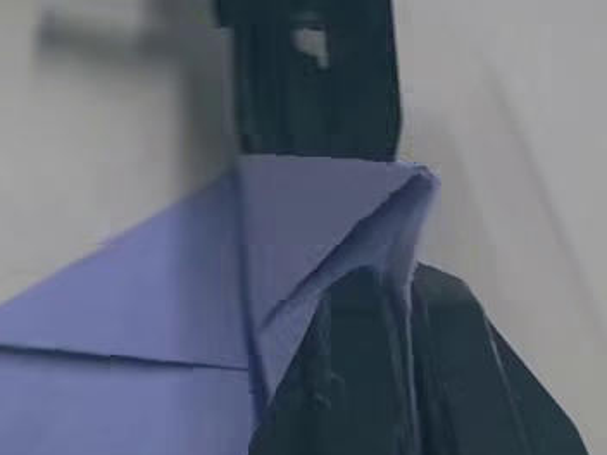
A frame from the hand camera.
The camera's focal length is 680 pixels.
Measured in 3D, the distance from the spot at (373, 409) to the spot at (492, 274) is 11.7 centimeters.
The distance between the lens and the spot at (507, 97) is 23.0 centimeters.
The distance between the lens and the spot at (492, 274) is 17.6 centimeters.
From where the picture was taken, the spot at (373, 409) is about 6.6 centimeters away.
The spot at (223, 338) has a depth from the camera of 12.8 centimeters.
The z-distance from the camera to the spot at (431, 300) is 7.8 centimeters.
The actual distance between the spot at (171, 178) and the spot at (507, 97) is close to 13.4 centimeters.
